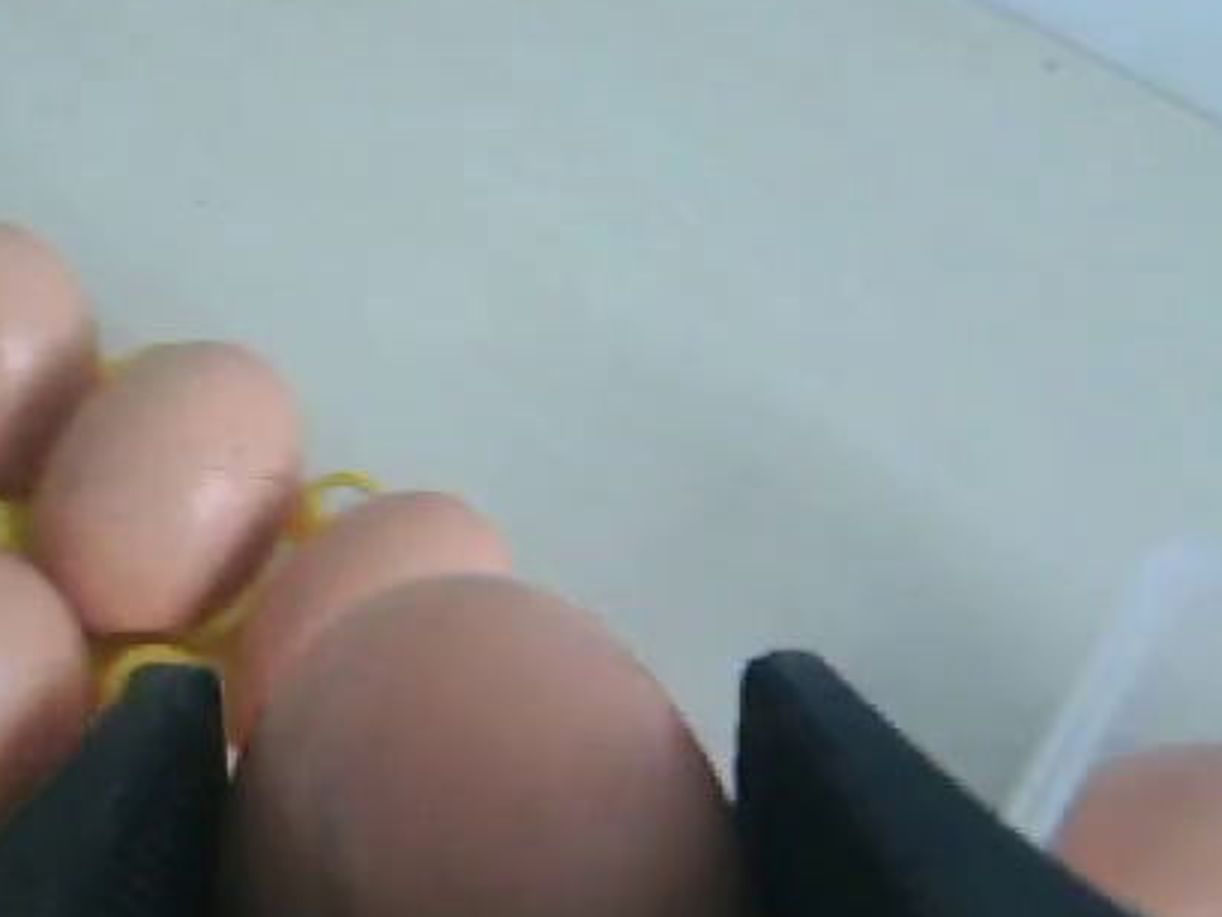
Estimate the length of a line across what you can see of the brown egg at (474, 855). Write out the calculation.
True span ≈ 3.7 cm
Opposite edges: (223, 855), (738, 855)
Span in the image = 738 - 223 = 515 px
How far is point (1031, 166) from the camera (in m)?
0.407
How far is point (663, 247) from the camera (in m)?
0.379
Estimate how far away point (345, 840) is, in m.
0.097
